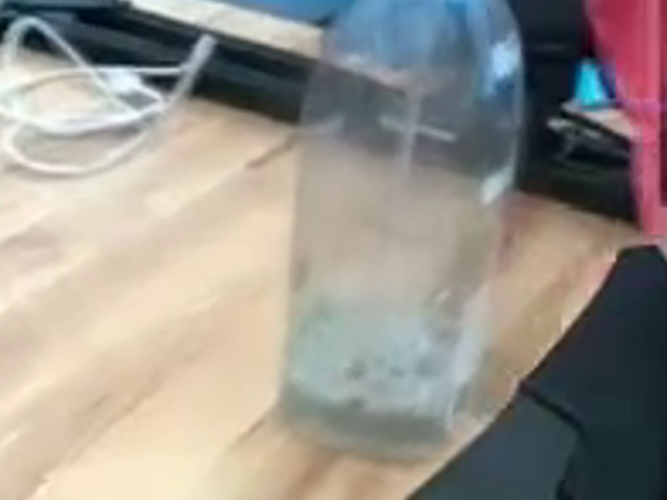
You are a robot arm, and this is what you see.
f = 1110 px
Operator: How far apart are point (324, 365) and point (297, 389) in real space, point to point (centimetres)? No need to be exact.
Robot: 2 centimetres
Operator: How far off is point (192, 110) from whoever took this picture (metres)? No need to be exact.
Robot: 0.75 metres
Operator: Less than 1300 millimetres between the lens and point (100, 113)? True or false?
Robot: true
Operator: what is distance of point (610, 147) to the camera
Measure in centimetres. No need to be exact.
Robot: 68 centimetres
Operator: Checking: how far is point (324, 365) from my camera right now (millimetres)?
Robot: 449 millimetres
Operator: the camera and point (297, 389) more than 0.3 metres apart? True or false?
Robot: true
